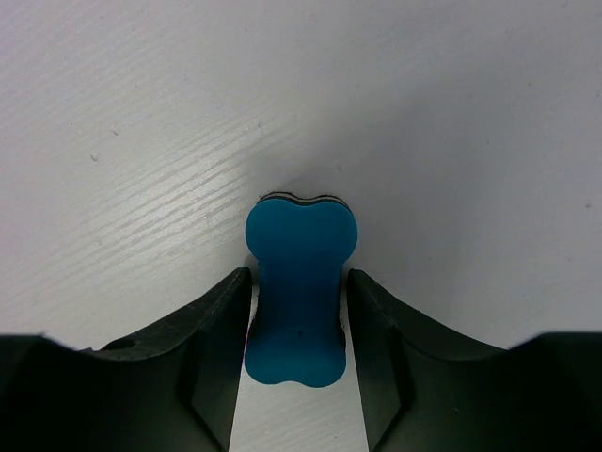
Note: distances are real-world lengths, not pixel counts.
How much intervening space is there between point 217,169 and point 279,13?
5.9cm

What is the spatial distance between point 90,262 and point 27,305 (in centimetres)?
3.6

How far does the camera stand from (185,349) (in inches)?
2.77

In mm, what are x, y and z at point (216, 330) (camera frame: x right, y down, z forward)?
(-21, 27, 93)

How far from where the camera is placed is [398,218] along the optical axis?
0.144m

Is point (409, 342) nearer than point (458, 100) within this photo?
Yes

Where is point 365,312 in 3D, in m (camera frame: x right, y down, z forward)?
(0.019, 0.026, 0.108)

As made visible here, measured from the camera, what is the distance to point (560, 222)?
5.65 inches

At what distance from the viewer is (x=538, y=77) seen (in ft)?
0.430

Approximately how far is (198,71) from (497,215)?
0.125 metres

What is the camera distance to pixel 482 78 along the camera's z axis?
131mm

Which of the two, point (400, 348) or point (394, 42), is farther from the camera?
point (394, 42)

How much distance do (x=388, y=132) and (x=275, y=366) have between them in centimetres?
9.8

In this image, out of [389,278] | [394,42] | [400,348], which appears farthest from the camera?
[389,278]

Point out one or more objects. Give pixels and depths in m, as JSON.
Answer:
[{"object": "eraser", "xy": [299, 315], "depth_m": 0.137}]

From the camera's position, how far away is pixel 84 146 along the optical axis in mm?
140

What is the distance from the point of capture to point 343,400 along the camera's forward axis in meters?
0.165

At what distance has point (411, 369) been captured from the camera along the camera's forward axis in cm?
6.3
